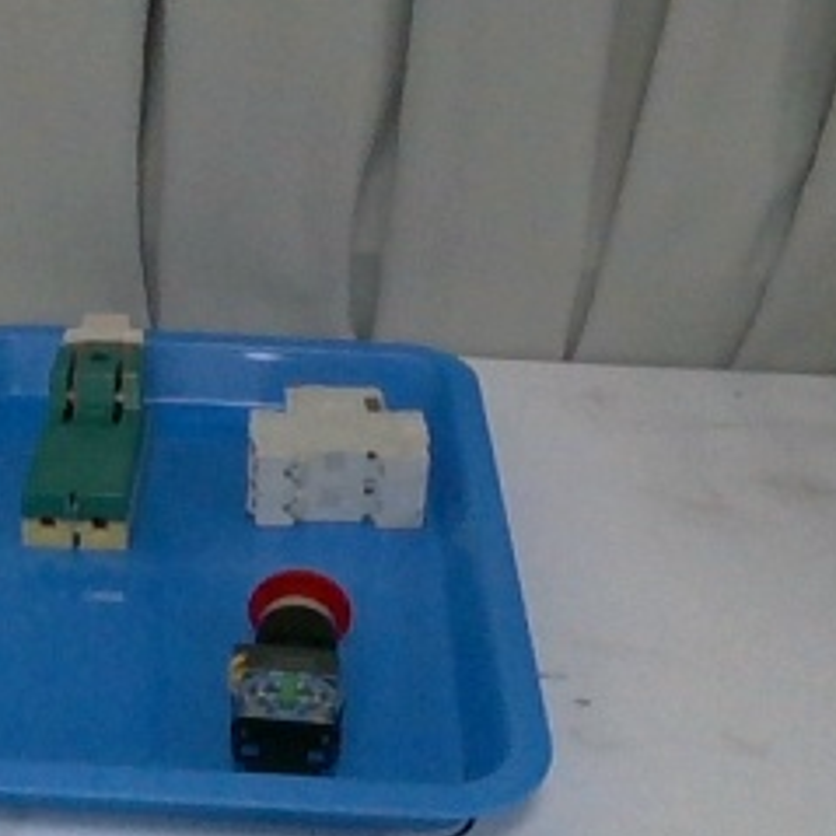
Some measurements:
The white terminal block at pixel (341, 456) is roughly 7.3 centimetres across.
The white terminal block at pixel (341, 456) has a depth from the camera of 58.8 centimetres.
